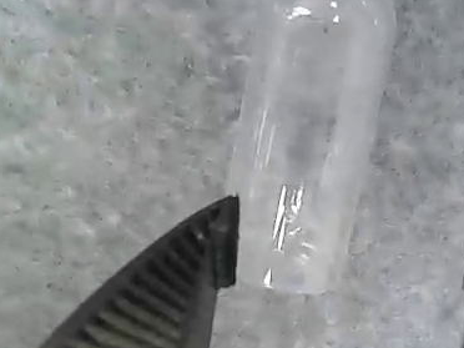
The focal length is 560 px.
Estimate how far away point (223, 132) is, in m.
0.194
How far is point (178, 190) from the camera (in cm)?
19.5
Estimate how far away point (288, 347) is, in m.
0.216
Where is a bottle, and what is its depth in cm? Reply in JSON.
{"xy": [323, 26], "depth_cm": 19.3}
